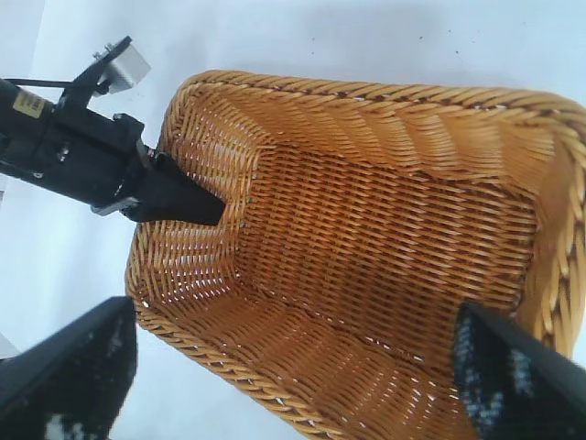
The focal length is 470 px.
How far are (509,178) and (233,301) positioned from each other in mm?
206

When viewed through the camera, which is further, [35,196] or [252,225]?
[35,196]

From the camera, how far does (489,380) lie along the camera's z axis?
104 mm

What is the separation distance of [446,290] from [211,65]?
28.3cm

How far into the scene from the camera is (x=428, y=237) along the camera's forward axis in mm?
301

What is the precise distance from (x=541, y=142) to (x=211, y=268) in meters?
0.25

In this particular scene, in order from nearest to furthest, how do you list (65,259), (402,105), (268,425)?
(402,105) → (268,425) → (65,259)

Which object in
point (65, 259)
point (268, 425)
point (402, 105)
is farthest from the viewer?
point (65, 259)

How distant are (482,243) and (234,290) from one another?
0.19m

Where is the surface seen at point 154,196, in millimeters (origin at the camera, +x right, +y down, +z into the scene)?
(-93, -10, 315)

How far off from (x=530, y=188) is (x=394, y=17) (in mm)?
151

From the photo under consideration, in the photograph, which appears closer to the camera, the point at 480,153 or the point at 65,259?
the point at 480,153

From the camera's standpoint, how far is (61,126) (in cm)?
27.8

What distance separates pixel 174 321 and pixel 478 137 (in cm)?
21.6

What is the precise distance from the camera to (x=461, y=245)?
28.9 centimetres

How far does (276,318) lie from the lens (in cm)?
33.4

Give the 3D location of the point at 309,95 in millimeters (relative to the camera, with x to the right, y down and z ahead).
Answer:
(9, -66, 268)

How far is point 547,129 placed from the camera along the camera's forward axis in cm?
19.5

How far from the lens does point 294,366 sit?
277mm

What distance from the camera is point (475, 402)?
11.1 centimetres

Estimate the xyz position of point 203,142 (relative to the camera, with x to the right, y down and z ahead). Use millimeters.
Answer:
(-67, -51, 352)

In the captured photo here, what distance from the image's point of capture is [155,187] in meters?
0.31
